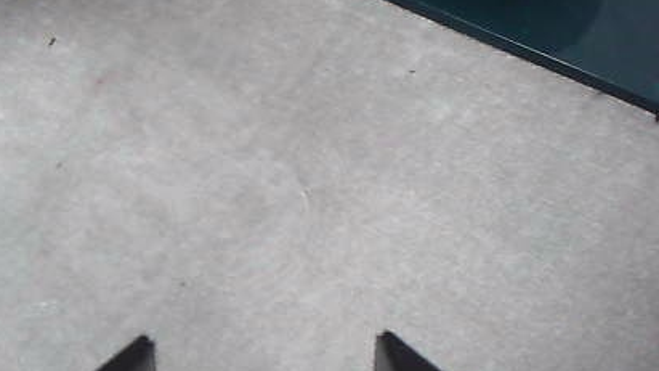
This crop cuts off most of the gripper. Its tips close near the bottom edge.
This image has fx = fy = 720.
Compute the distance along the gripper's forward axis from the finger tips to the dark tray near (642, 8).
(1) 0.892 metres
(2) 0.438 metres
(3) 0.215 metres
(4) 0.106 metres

3

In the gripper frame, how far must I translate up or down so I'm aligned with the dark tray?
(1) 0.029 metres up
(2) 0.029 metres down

1

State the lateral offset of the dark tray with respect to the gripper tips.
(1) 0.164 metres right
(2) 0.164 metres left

1

